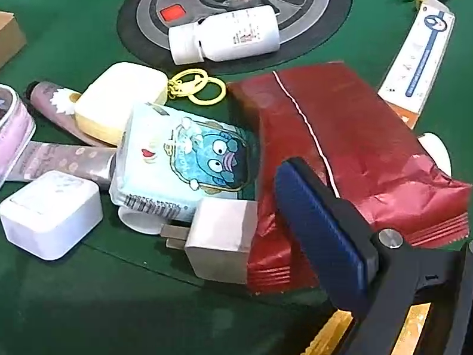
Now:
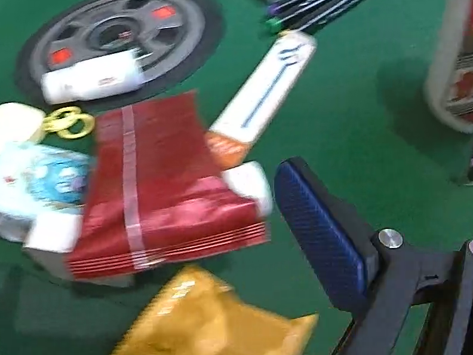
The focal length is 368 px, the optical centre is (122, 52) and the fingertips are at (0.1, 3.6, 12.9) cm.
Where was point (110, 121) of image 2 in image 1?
[260, 86]
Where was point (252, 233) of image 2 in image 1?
[463, 223]
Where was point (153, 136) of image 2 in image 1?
[326, 105]
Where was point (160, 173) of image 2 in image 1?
[356, 149]
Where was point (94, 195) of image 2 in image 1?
[269, 176]
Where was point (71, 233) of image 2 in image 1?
[244, 226]
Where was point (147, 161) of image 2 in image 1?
[332, 135]
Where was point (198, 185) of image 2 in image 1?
[408, 165]
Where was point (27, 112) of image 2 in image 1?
[148, 73]
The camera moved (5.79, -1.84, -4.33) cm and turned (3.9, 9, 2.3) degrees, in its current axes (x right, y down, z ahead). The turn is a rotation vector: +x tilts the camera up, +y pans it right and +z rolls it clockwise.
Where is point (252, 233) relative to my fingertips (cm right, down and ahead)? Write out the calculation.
Match in image 1: (463, 223)
Lens distortion: too large to triangulate
Depth by eye: about 14.0 cm
Right of the camera: about 5.7 cm
Down from the camera: about 8.0 cm
From the fingertips = (right, down, depth) - fingertips = (5.7, 8.0, 14.0) - (0.1, 3.6, 12.9) = (5.6, 4.4, 1.1) cm
Between the fingers? no
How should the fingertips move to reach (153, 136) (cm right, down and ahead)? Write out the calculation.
Match in image 1: (326, 105)
Lens distortion: too large to triangulate
Depth by eye: about 21.4 cm
Right of the camera: about 1.9 cm
Down from the camera: about 5.0 cm
From the fingertips = (right, down, depth) - fingertips = (1.9, 5.0, 21.4) - (0.1, 3.6, 12.9) = (1.8, 1.4, 8.5) cm
Between the fingers? no
